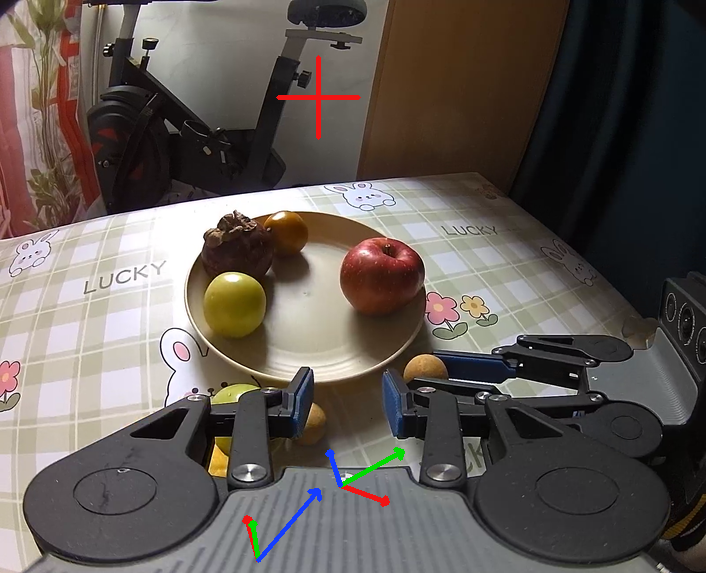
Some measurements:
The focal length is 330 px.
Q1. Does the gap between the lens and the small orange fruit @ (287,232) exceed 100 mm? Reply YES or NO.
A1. YES

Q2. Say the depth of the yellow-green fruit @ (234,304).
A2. 215 mm

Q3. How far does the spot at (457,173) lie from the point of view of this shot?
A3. 567 mm

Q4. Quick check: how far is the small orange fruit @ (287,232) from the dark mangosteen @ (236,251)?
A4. 61 mm

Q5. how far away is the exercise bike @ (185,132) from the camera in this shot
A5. 677 mm

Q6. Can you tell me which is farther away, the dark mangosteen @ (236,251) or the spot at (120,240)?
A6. The spot at (120,240)

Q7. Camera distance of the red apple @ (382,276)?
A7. 231 mm

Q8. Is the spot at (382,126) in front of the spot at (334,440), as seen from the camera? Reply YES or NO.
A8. NO

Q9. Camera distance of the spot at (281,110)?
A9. 812 mm

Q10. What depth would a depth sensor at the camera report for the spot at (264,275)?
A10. 269 mm

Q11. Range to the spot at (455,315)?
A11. 292 mm

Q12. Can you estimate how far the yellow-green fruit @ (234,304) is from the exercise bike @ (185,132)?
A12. 699 mm

